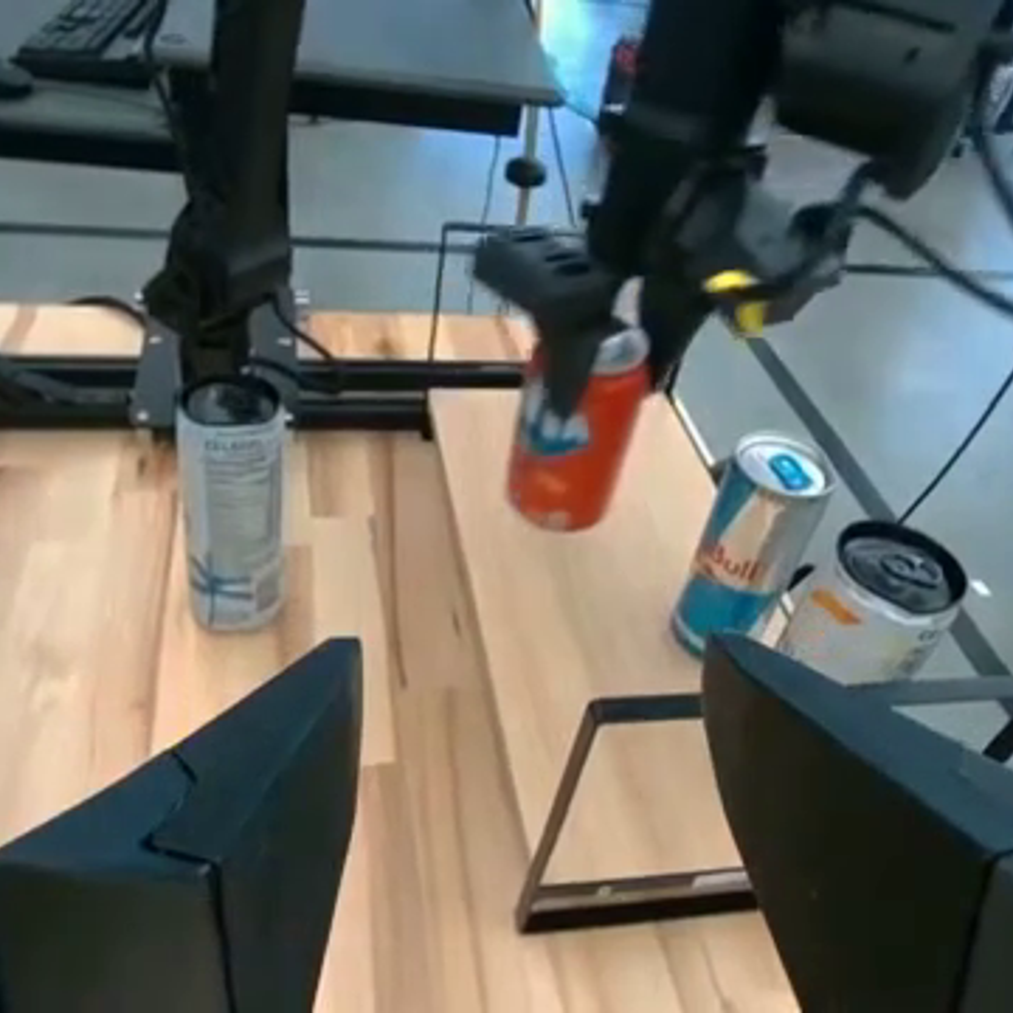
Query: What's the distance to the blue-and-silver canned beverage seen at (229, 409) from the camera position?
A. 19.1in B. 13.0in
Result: A
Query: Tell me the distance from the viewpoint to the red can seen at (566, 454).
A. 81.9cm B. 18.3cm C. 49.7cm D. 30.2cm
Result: C
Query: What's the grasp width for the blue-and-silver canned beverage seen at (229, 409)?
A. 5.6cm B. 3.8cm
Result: A
